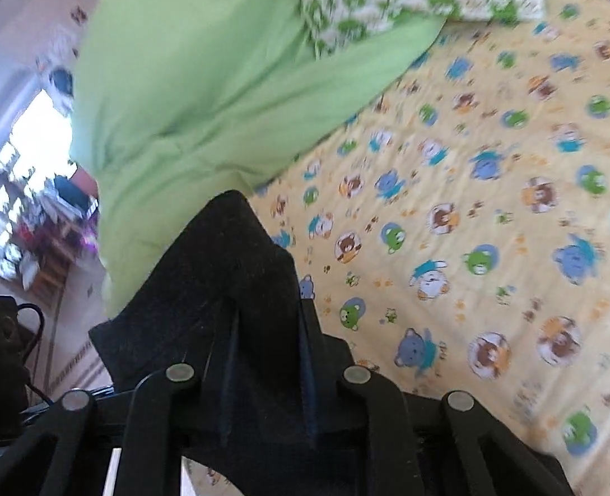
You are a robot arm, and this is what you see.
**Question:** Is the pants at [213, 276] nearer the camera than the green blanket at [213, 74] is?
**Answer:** yep

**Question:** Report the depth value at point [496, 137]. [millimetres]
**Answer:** I'd estimate 271 mm.

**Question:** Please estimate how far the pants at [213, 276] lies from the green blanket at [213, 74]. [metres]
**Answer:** It's about 0.535 m.

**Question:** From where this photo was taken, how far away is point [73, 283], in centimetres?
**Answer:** I'd say 322.0 cm.

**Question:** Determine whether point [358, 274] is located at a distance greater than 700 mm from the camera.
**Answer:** nope

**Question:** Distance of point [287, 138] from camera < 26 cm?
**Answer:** nope

